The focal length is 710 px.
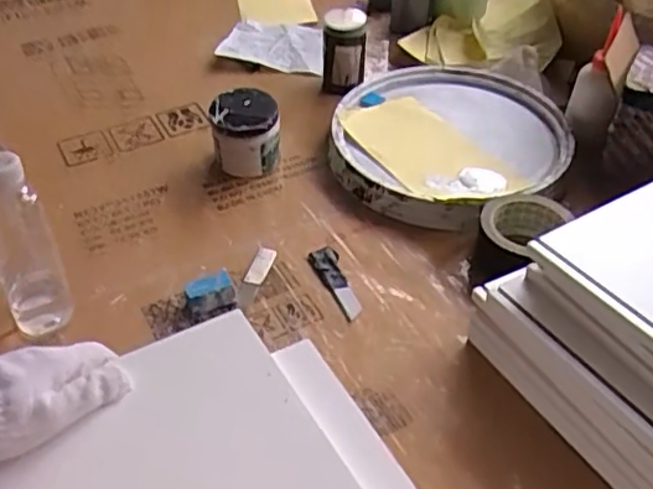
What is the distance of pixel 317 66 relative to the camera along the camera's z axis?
38.66 inches

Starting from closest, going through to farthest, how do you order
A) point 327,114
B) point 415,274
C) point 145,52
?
point 415,274
point 327,114
point 145,52

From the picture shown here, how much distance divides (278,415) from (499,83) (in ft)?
1.89

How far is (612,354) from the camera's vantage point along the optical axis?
53.6 centimetres

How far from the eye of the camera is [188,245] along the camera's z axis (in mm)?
767

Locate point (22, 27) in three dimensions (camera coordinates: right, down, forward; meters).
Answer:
(-0.480, -0.343, 1.104)

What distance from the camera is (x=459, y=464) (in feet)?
1.89

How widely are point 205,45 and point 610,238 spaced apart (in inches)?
31.76

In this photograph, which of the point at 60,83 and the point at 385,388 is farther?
the point at 60,83

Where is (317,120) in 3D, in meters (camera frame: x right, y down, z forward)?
(-0.011, -0.163, 0.925)

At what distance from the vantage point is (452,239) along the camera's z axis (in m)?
0.77

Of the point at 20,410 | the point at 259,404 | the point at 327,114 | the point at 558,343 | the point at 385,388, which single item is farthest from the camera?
the point at 327,114

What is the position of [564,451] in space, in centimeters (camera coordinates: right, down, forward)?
(19.5, 17.0, 58.3)

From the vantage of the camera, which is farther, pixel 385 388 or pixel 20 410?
pixel 385 388

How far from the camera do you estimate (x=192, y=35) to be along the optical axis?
124.2cm

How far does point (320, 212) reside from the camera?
79.5 cm

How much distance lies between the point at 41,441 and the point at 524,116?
2.164 ft

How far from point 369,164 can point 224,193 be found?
172 millimetres

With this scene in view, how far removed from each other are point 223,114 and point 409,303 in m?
0.30

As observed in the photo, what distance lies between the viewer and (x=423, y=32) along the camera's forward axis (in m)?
1.02

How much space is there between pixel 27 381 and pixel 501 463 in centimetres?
36.7

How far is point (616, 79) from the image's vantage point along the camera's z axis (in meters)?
0.74

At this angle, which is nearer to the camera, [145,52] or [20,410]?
[20,410]
